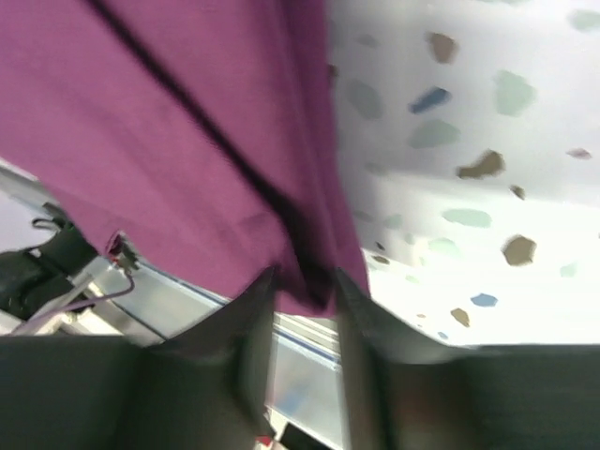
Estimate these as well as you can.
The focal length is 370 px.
**Question:** is the surface at column 428, row 378 further away than 1.9 cm from cam
**Answer:** yes

**Question:** So how far away from us is the surface at column 223, row 76 in this picture? Use cm.
**Answer:** 11.7

**Question:** Along the viewing direction, how far away is the surface at column 113, row 272? Use cm.
**Answer:** 68.1

**Question:** Is the distance from the camera to the surface at column 221, row 196 smaller than the distance from the camera to the surface at column 543, row 17?
**Answer:** no

**Question:** Can you tell how far the surface at column 367, row 95 is from the camera? Use cm.
**Answer:** 14.9

**Question:** So is the surface at column 257, row 145 further from the camera than 8 cm, would you say?
**Answer:** yes

**Question:** What is the Euclidean distance between the surface at column 543, row 17 and the surface at column 428, row 378? Use cm.
**Answer:** 11.1

